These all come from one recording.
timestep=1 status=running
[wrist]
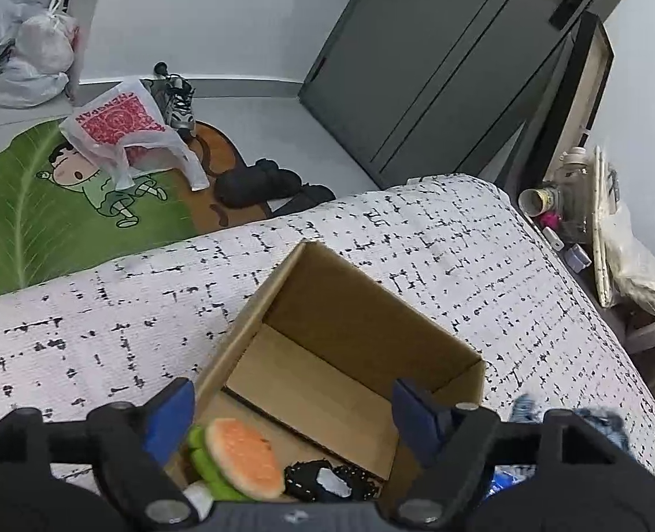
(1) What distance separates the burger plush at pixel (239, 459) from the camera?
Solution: 8.5 inches
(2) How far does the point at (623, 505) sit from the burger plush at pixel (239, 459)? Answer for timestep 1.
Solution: 8.1 inches
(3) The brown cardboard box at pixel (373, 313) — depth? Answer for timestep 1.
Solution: 11.5 inches
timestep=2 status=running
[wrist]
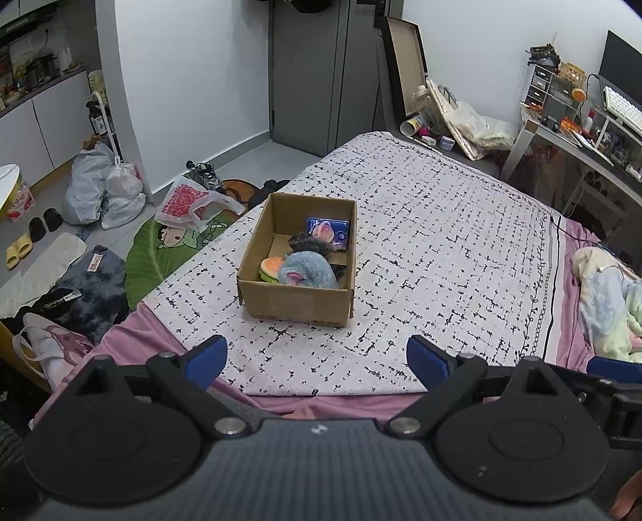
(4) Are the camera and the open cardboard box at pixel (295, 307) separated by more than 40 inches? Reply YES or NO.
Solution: NO
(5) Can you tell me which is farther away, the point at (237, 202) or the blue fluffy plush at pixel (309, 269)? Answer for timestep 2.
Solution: the point at (237, 202)
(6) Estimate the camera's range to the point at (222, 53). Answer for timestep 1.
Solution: 49.7 inches
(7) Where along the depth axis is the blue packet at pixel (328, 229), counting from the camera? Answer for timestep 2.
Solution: 20.3 inches
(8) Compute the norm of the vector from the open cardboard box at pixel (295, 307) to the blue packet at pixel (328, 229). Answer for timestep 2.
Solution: 6.7 inches
